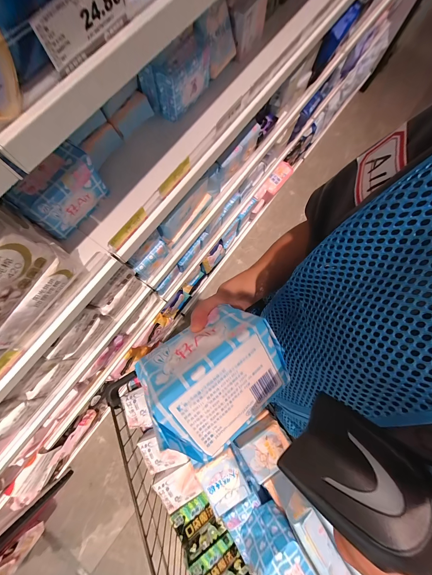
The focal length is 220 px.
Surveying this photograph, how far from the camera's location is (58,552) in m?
1.106

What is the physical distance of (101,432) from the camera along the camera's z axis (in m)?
1.230

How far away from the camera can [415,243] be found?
168 millimetres

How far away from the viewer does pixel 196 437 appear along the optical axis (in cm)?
20.4

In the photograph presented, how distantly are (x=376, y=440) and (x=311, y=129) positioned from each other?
1553 mm

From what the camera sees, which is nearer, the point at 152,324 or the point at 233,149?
the point at 233,149

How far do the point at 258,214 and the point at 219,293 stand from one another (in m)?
1.087

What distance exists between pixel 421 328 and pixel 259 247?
1375mm

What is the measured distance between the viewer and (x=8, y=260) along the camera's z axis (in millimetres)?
255

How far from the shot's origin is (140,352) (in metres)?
1.061

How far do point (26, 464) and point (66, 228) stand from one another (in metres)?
0.850

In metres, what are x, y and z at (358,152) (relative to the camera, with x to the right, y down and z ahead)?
(1.235, -1.172, 1.966)

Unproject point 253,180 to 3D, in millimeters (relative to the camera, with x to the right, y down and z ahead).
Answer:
(166, -482, 1015)

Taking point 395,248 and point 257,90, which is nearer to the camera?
point 395,248

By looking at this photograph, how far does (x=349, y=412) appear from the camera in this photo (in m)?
0.165

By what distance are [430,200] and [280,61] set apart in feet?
1.950

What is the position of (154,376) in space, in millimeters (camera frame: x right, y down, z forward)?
(-59, 86, 216)

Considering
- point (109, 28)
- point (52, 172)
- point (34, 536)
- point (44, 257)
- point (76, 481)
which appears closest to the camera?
point (109, 28)

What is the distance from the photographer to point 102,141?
440 millimetres

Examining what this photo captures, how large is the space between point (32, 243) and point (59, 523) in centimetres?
161.6

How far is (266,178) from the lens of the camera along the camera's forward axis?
114.8 cm

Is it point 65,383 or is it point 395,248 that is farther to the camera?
point 65,383

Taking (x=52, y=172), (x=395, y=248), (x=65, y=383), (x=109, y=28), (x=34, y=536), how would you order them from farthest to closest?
(x=34, y=536) → (x=65, y=383) → (x=52, y=172) → (x=109, y=28) → (x=395, y=248)
